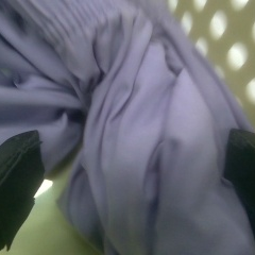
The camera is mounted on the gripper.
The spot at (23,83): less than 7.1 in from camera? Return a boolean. True
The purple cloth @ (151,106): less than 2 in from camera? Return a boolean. False
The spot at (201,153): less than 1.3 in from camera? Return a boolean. False
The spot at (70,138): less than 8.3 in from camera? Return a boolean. True
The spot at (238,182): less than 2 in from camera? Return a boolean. False
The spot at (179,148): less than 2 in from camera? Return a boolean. False
